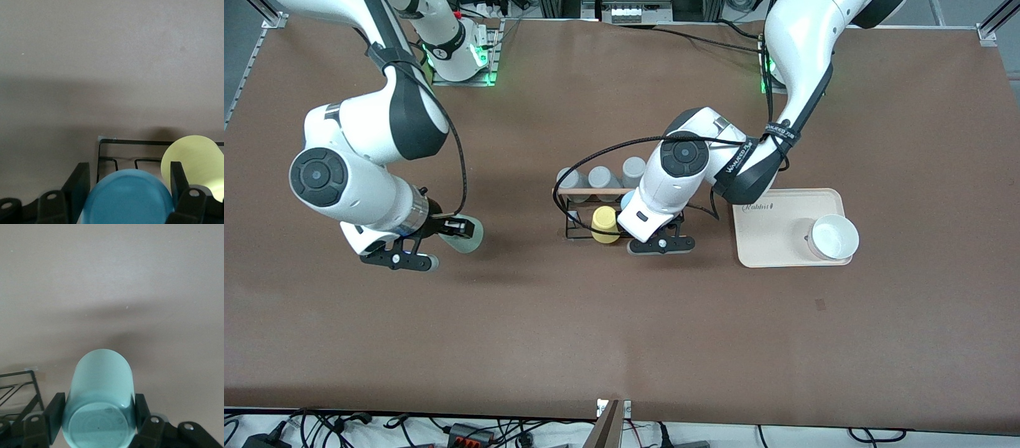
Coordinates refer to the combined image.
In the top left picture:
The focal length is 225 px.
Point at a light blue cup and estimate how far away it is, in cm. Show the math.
Position in the image: (128, 198)
Endpoints: (87, 196), (171, 196)
Span in the image = 171 − 87 = 84 px
Actual span ≈ 4.9 cm
Depth = focal length × actual span / span in the image = 225 × 4.9 / 84 = 13.1 cm
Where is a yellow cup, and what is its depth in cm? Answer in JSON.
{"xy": [203, 166], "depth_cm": 21.4}
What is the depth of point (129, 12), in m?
0.318
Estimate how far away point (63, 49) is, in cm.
31.1
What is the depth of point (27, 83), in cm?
30.9
